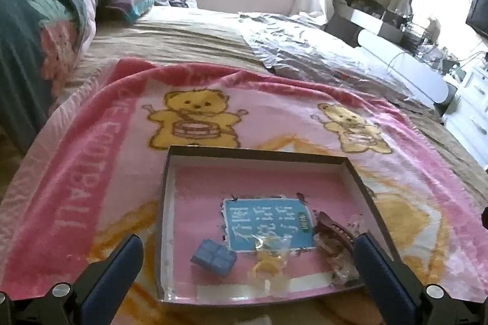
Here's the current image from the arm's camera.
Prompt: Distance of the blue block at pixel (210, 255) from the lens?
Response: 10.3 in

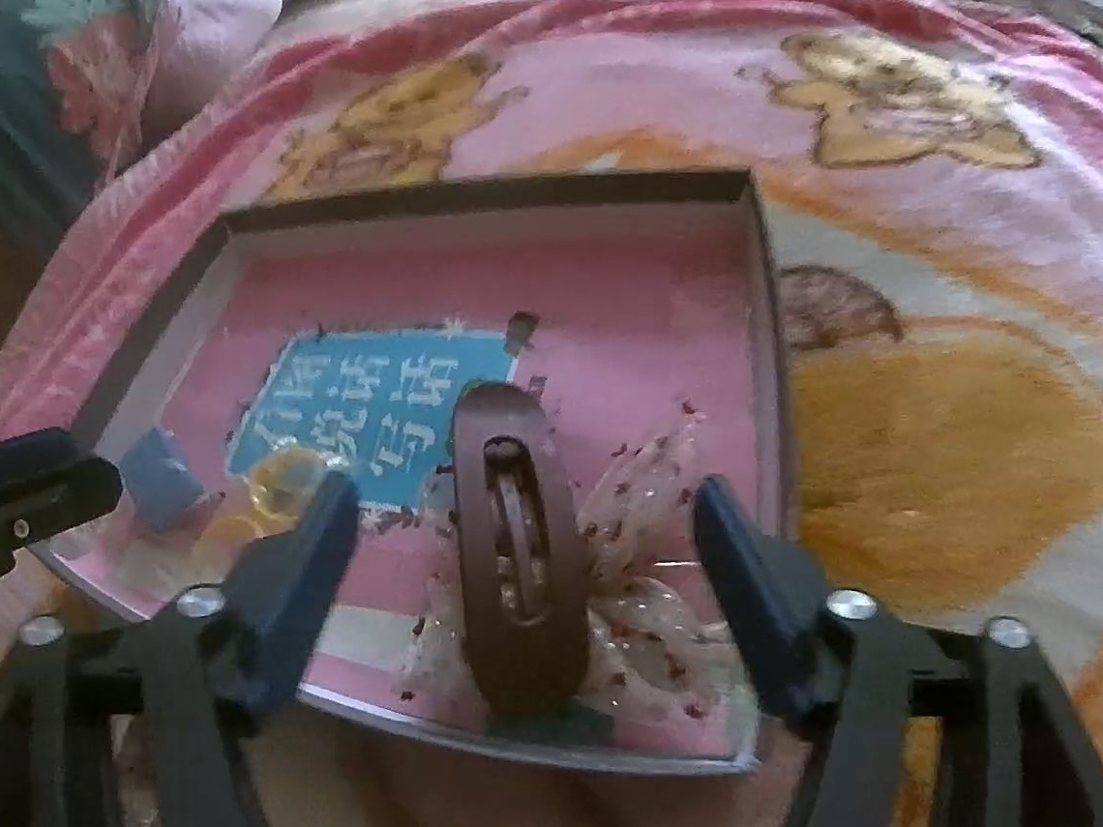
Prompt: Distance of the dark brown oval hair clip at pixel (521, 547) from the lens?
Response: 6.1 in

